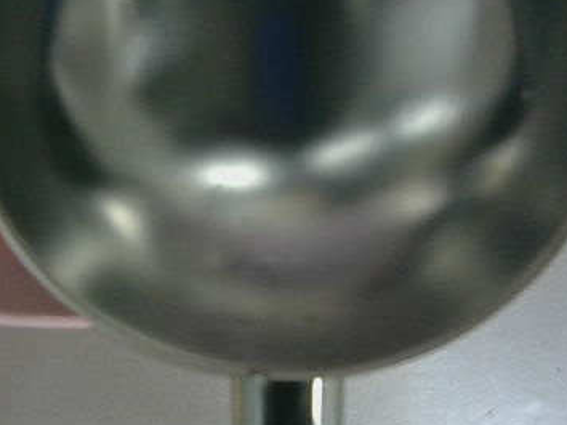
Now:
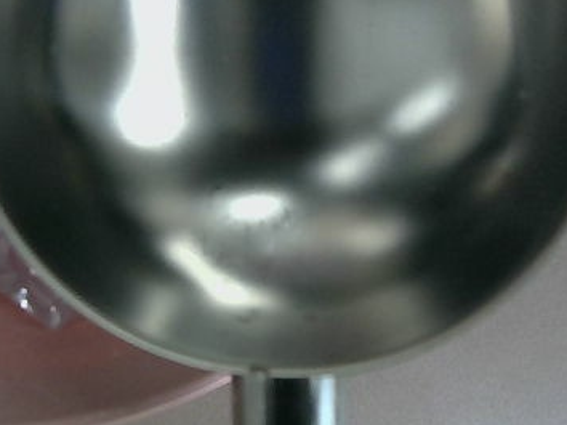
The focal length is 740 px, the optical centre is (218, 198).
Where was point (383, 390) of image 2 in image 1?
hidden
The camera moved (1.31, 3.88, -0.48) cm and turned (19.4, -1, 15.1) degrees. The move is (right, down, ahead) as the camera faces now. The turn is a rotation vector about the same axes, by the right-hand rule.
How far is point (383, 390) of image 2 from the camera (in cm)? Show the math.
Match in image 1: hidden, so can't triangulate
Depth by eye ~ 27.1 cm
